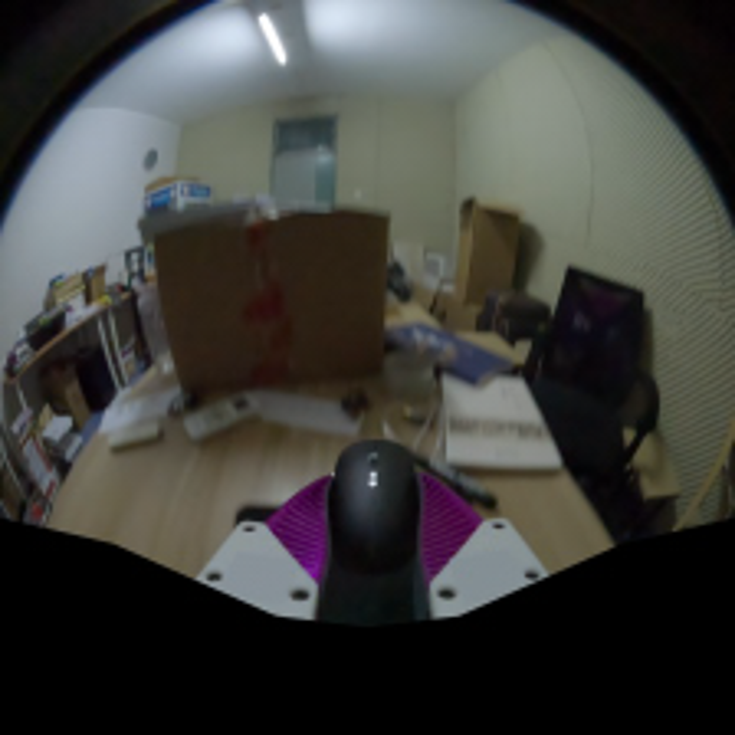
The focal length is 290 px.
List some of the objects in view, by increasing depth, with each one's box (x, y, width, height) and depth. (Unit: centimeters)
- white book: [443, 374, 118, 95]; 40.2 cm
- white power strip: [184, 394, 75, 49]; 40.9 cm
- brown cardboard box: [154, 210, 236, 180]; 45.6 cm
- white paper sheet: [249, 390, 112, 46]; 47.1 cm
- blue book: [384, 325, 131, 59]; 57.6 cm
- brown cardboard box: [456, 200, 66, 105]; 183.6 cm
- brown cardboard box: [433, 292, 49, 39]; 223.3 cm
- blue white box: [144, 180, 69, 33]; 233.7 cm

